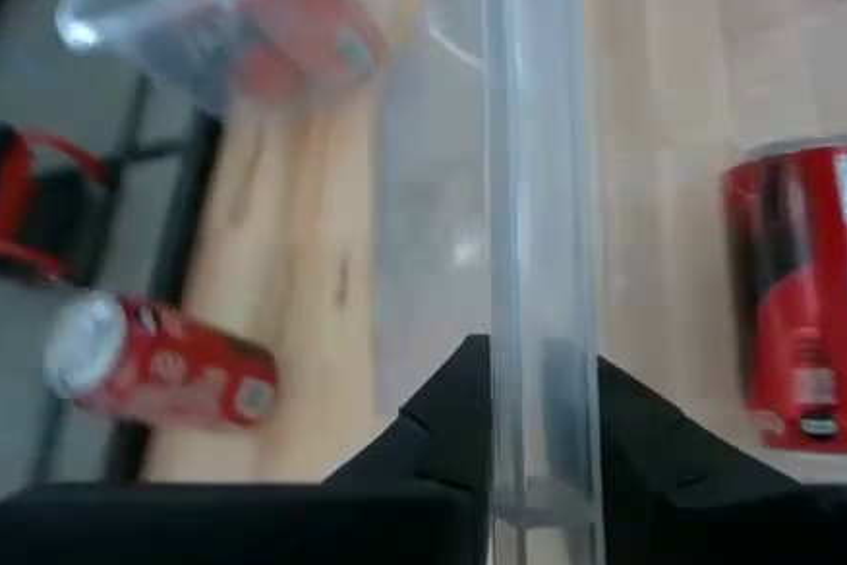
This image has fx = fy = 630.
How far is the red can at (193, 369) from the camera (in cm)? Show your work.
Real span ≈ 12.8 cm
Edges: (46, 344), (275, 384)
Span in pixels = sqrt((275 - 46)^2 + (384 - 344)^2) = 232 px
Distance = focal length * real span / span in pixels = 630 * 12.8 / 232 = 34.8 cm
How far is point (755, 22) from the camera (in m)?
0.379
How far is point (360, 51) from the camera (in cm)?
47.1
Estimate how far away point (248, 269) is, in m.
0.467
